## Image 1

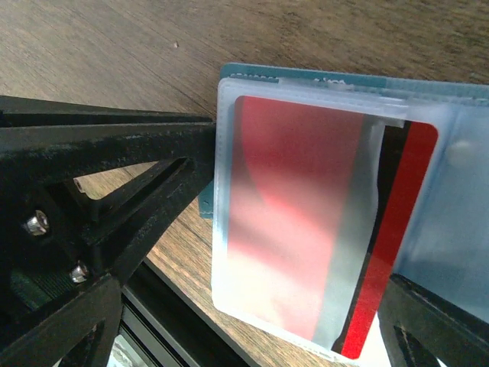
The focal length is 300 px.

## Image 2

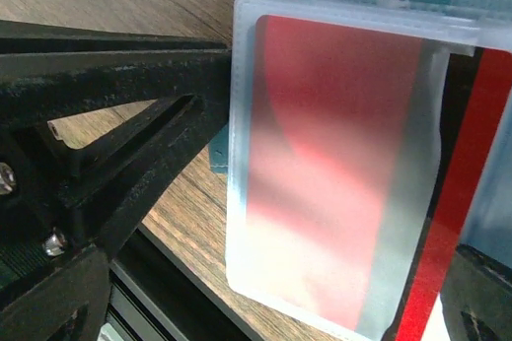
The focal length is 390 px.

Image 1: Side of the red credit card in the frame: right.
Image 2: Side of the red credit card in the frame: right.
